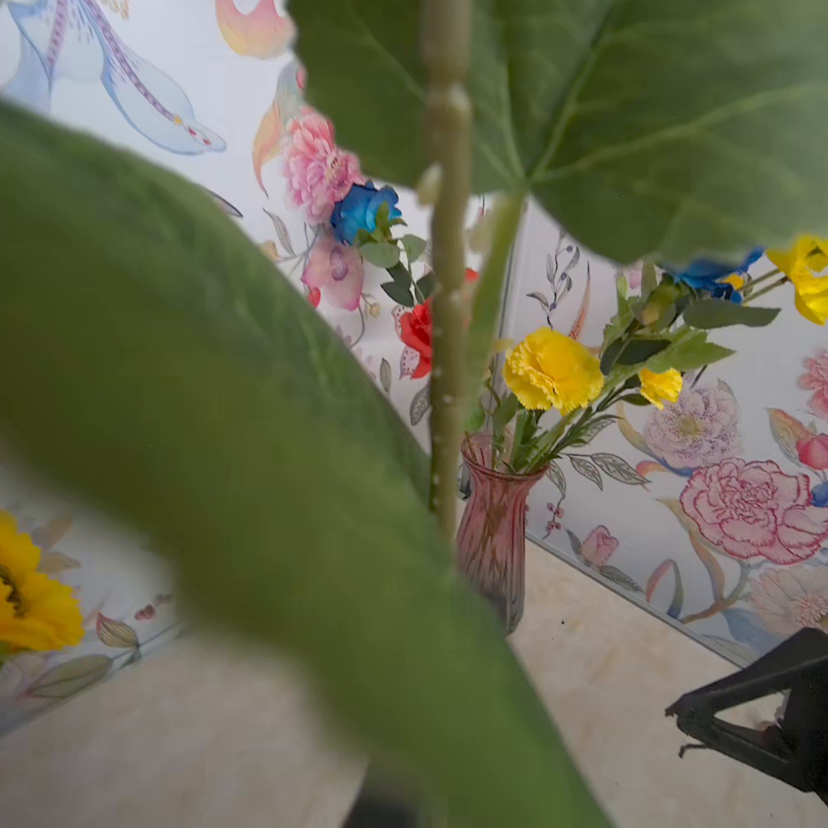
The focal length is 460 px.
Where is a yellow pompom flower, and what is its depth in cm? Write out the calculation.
Pixel: (551, 369)
Endpoints: (524, 339), (580, 407)
Apparent span = sqrt((580 - 524)^2 + (407 - 339)^2) = 88 px
Real span: about 6.7 cm
Depth = focal length * real span / apparent span = 460 * 6.7 / 88 = 35.0 cm
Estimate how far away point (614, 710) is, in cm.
48.9
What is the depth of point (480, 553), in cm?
51.9
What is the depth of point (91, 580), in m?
0.444
